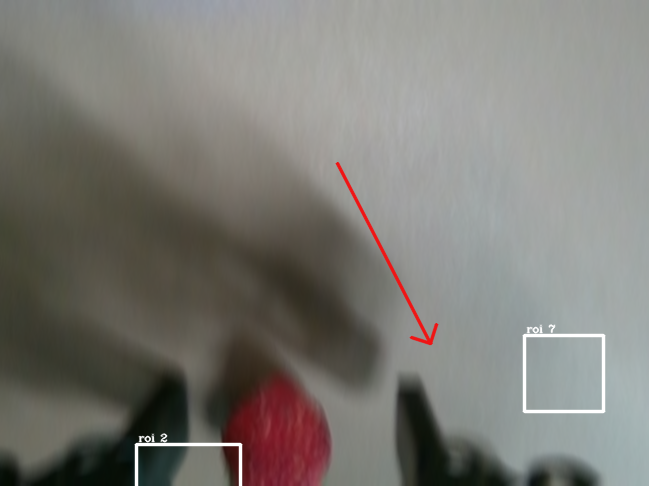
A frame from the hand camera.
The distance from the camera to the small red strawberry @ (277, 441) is 14.1 centimetres.
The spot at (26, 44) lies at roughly 10.6 centimetres from the camera.
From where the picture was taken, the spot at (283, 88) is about 12.0 centimetres away.
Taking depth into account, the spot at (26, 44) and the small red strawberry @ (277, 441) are 11.1 centimetres apart.
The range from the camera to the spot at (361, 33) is 11.8 centimetres.
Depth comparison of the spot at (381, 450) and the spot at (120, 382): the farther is the spot at (381, 450).
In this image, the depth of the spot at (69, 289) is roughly 13.1 centimetres.
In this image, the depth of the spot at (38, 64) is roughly 10.8 centimetres.
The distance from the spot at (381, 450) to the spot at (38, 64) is 14.9 centimetres.
